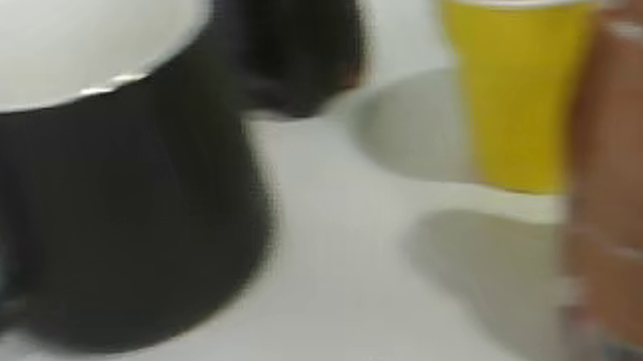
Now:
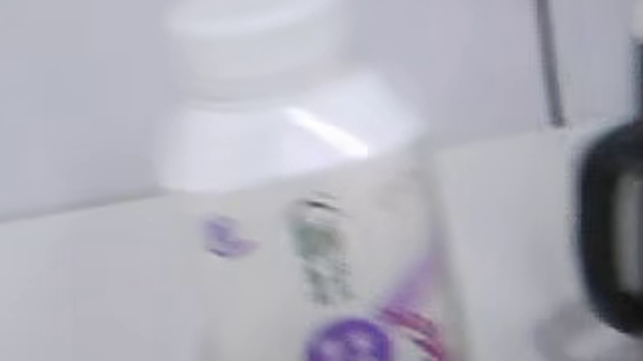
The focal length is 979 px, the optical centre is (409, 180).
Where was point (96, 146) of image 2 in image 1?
out of view
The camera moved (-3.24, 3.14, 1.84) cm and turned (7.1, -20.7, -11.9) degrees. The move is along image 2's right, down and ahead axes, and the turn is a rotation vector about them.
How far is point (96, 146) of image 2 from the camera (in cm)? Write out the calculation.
Same point in image 1: out of view, so can't triangulate
Depth: about 42.6 cm
